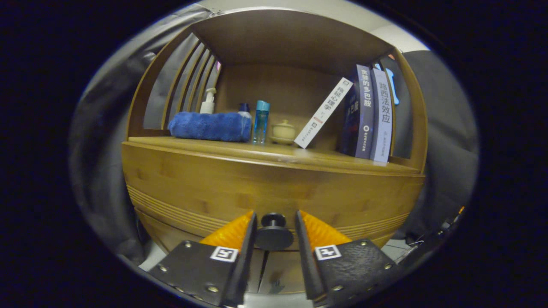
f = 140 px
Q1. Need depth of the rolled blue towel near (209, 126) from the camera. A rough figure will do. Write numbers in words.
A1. nine inches

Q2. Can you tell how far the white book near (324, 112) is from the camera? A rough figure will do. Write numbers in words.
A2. twelve inches

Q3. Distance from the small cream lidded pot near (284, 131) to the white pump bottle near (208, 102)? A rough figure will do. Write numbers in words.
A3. eleven inches

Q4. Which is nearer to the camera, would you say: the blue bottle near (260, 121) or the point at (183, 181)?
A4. the point at (183, 181)

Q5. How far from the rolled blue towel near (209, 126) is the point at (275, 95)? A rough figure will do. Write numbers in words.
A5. thirteen inches

